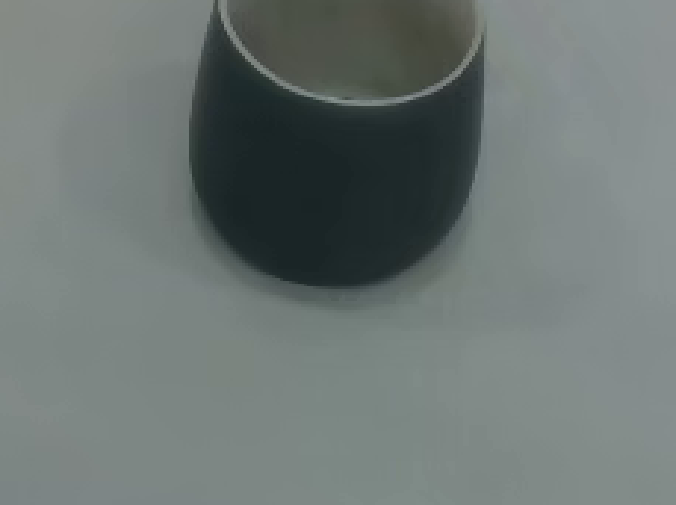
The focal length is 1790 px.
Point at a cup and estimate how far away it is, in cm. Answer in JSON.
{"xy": [338, 116], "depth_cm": 51.8}
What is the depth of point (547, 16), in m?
0.662
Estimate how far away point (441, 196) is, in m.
0.571
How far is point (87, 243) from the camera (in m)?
0.596
